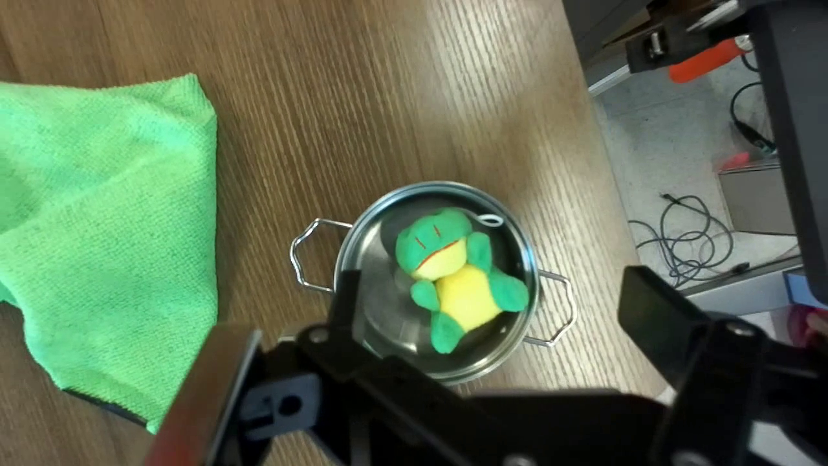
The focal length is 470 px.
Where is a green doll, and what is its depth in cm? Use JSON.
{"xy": [466, 291], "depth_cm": 23.7}
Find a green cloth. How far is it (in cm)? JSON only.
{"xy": [116, 219], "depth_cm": 22.5}
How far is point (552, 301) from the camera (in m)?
0.271
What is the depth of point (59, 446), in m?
0.265
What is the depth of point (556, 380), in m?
0.273
